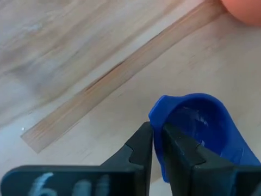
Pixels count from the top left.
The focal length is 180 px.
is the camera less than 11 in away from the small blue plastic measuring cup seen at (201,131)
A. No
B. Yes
B.

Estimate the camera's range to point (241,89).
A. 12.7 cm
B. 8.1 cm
A.

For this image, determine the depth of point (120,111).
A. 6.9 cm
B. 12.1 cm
B.

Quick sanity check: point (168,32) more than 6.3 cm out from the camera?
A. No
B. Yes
B.

